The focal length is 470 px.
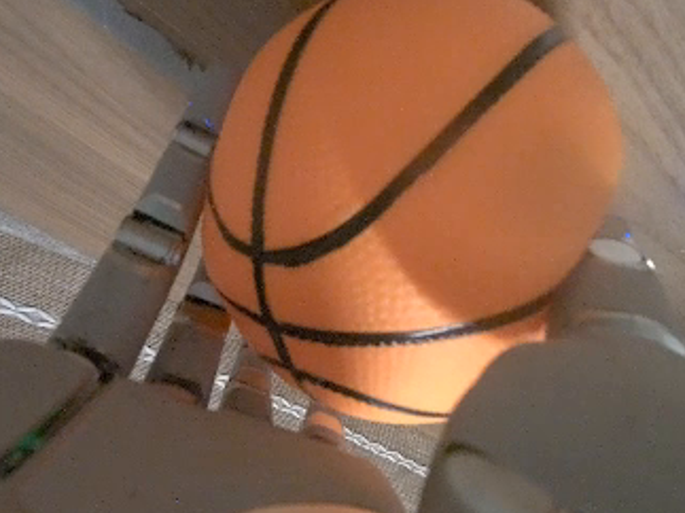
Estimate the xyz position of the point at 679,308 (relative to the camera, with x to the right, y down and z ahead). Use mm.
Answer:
(160, 24, 248)

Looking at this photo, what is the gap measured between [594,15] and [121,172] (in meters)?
0.228

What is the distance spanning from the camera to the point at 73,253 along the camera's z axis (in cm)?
37.1

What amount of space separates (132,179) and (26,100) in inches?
2.41

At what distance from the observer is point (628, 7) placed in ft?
0.458

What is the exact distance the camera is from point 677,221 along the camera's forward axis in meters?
0.201

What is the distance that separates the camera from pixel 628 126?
170 mm

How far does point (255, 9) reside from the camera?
0.530 feet

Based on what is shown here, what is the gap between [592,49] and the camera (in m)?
0.151

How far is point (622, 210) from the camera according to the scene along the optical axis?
202 millimetres

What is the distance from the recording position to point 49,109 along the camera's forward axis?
0.753ft

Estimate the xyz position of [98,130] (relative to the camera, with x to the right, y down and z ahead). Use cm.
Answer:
(-12.5, -5.9, 23.4)

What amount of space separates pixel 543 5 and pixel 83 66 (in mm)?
176
